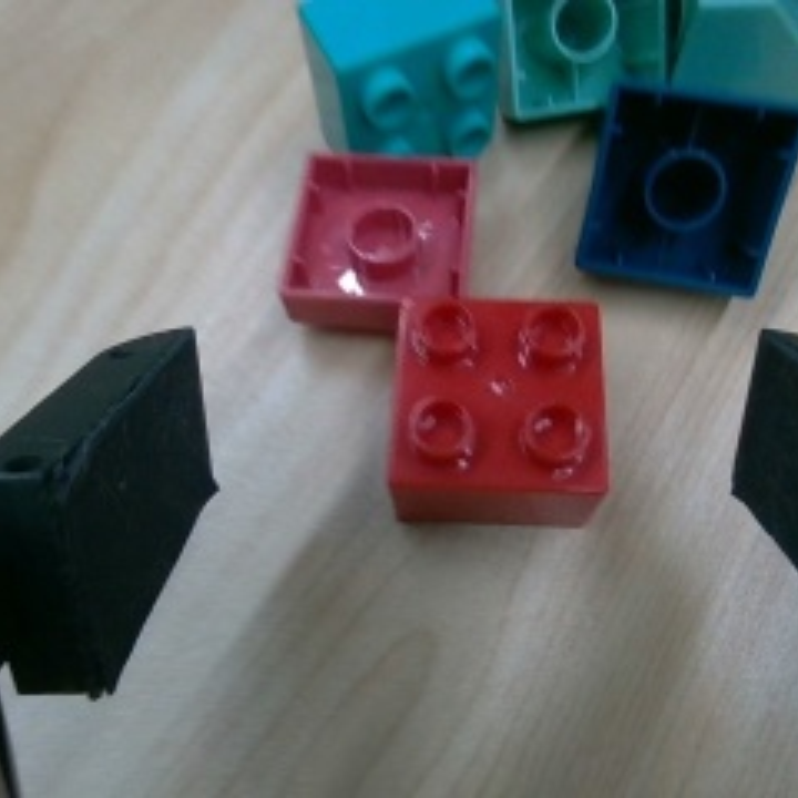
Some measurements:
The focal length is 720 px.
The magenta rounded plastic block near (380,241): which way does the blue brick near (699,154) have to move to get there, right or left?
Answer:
Left.
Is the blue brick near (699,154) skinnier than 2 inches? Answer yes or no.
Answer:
Yes.
